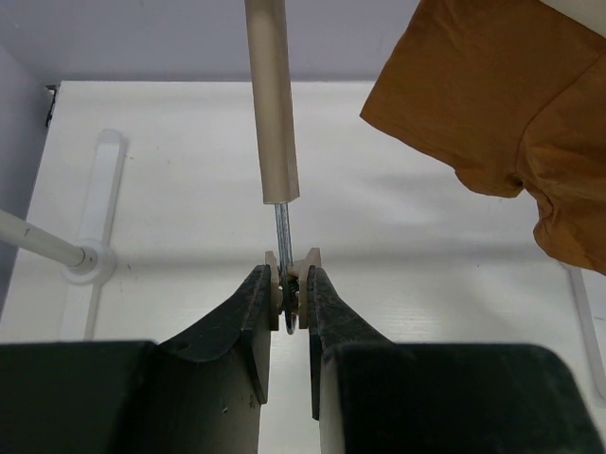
[request] The spot at x=204, y=188 closer than 30 centimetres to the lens?
[reply] no
[request] The spot at x=251, y=427 or the spot at x=476, y=109, which one's closer?
[reply] the spot at x=251, y=427
[request] I'd like to know which is nearer the camera: the spot at x=82, y=322 or the spot at x=242, y=74.
[reply] the spot at x=82, y=322
[request] How far away does the spot at x=335, y=88 sit from the point where this was shot? I need it in cm. Write numbers in words.
[reply] fifty-six centimetres
